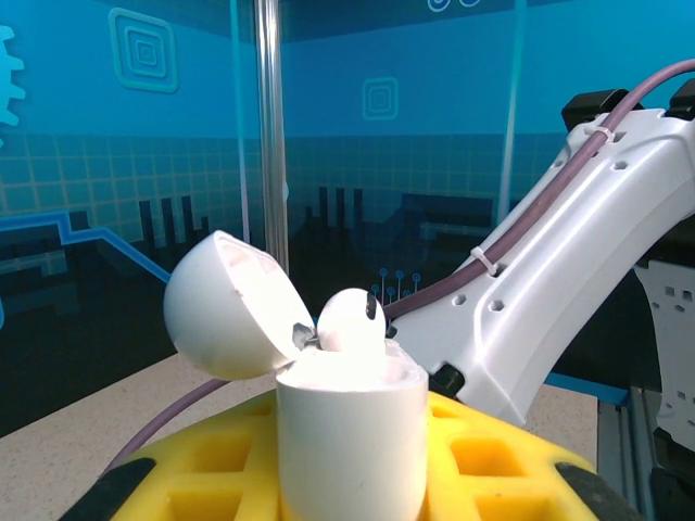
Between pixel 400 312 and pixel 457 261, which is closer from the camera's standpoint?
pixel 400 312

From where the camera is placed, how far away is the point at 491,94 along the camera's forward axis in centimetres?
71.0

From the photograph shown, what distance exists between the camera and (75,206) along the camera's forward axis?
0.63 metres

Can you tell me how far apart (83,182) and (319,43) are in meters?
0.52

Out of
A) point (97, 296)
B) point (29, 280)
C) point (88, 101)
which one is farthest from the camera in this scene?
point (97, 296)

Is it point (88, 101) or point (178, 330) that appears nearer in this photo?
point (178, 330)

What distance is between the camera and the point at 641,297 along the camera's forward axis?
2.163 feet

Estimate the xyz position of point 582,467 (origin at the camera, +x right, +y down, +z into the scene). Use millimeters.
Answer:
(34, 30, 60)

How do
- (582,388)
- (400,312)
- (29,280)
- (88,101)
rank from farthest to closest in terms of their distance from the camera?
(582,388)
(88,101)
(29,280)
(400,312)

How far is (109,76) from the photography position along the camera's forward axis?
0.64 meters

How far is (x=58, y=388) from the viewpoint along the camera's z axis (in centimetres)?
63.3

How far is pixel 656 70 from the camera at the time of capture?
0.59 m

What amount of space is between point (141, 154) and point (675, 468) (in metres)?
0.81

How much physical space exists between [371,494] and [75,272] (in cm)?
72.0

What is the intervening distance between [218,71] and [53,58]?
0.981 ft

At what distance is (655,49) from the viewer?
1.931 feet

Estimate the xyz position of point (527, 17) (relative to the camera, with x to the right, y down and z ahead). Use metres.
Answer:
(0.283, -0.381, 0.658)

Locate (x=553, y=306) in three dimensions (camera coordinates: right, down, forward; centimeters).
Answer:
(9.4, 2.1, 19.2)

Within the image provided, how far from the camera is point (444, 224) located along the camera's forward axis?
31.52 inches

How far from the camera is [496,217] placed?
0.75 m

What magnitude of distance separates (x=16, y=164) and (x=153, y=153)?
0.677ft

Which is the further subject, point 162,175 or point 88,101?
point 162,175

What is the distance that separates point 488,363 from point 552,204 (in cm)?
8.6
